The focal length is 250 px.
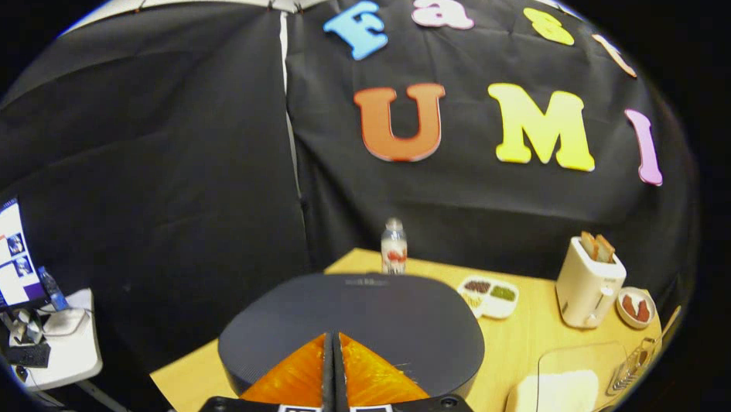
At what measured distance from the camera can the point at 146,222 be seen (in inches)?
21.21

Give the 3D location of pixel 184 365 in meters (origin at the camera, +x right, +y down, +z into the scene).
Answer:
(-0.335, 0.332, 0.271)

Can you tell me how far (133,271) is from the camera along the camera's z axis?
1.625ft

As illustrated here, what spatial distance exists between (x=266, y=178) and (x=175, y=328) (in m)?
0.74

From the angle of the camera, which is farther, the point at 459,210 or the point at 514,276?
the point at 459,210

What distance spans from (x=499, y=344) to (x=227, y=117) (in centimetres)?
103.0

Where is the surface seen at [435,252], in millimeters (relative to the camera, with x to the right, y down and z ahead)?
(217, 158, 726)

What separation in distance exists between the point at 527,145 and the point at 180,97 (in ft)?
3.53

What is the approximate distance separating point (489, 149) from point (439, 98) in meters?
0.23

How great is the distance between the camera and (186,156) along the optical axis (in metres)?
0.62

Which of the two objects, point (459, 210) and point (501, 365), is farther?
point (459, 210)

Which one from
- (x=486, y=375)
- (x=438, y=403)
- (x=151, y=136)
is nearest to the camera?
(x=438, y=403)

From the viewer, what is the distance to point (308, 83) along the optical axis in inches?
33.21

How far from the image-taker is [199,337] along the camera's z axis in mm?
653

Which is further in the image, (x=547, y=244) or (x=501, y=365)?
(x=547, y=244)

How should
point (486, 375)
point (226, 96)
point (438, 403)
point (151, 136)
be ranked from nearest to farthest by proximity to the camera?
point (438, 403) < point (486, 375) < point (151, 136) < point (226, 96)

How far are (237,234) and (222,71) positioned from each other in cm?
70.1

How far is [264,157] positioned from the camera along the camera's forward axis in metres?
0.83

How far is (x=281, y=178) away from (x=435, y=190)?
55.0 cm

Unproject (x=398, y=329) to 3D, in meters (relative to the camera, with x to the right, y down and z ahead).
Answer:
(0.026, 0.098, 0.155)

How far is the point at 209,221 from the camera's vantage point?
2.301 feet

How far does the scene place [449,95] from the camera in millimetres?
664

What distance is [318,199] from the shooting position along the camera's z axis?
868 mm
